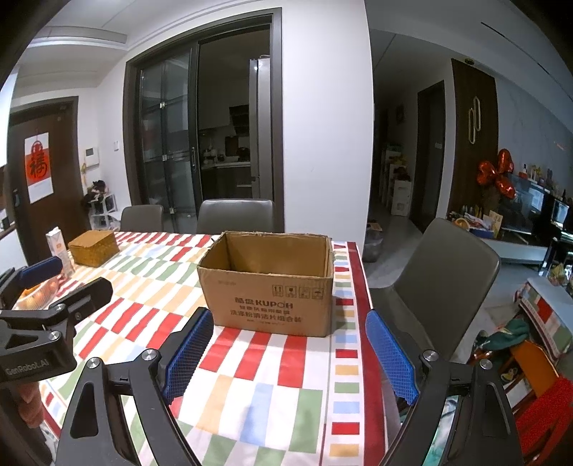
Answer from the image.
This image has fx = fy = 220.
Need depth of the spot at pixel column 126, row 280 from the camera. 1.8 ft
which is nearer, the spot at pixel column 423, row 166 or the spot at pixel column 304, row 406 The spot at pixel column 304, row 406
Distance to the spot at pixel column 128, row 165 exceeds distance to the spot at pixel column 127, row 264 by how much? 3.1 ft
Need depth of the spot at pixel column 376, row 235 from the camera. 6.6 ft
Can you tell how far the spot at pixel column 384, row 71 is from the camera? 7.9 ft
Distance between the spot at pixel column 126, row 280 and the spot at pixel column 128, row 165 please 5.6 ft
